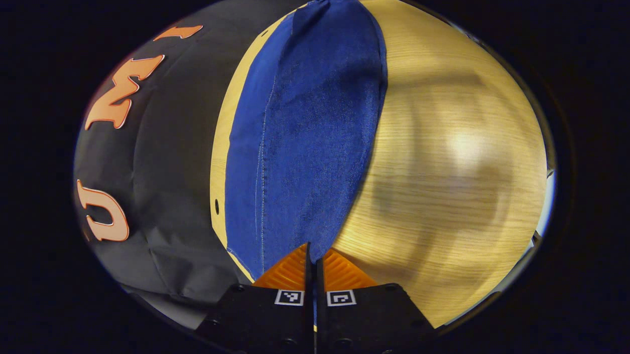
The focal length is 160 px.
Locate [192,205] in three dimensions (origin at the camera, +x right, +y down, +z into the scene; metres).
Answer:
(-0.546, 0.143, 0.550)

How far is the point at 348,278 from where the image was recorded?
0.271 ft

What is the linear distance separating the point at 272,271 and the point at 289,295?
35mm

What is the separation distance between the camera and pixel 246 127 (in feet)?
0.902

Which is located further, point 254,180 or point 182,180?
point 182,180

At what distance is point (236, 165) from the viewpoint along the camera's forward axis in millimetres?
302

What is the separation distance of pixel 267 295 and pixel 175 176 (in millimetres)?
709

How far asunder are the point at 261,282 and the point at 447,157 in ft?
0.483

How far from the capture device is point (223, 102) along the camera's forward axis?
1.893 ft

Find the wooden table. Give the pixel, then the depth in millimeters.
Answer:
[444,146], 76 millimeters

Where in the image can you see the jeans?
(308, 136)

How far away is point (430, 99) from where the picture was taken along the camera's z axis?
7.9cm

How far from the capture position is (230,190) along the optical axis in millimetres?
331

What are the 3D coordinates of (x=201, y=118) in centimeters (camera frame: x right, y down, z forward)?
(-51.1, -30.6, 54.4)

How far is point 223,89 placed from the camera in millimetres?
592

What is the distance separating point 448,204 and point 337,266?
90mm

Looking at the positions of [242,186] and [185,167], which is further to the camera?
[185,167]

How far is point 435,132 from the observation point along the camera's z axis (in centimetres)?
7.9

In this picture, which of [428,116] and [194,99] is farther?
[194,99]
